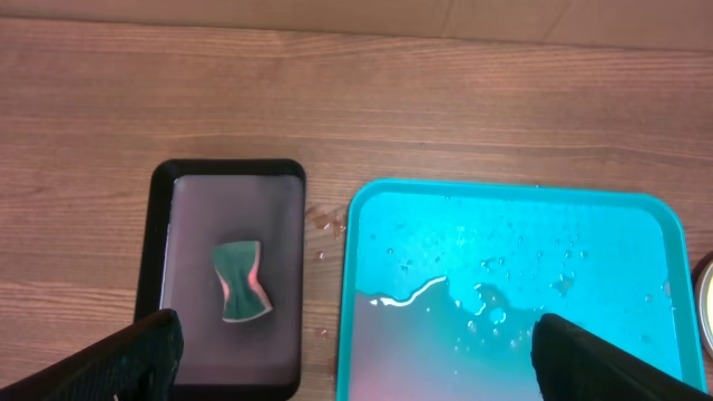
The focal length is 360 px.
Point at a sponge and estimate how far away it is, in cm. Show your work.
Position in the image: (236, 255)
Edge pixels: (235, 241), (248, 319)
Apparent size = √((248 - 235)² + (319 - 241)²) = 79 px
Real size ≈ 9.0 cm
Distance from the camera = focal length · real size / apparent size = 360 · 9.0 / 79 = 41.0 cm
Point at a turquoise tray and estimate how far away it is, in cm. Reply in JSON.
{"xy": [476, 256], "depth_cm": 44.8}
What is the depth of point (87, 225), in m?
0.457
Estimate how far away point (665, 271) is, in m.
0.444
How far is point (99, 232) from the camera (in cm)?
45.5
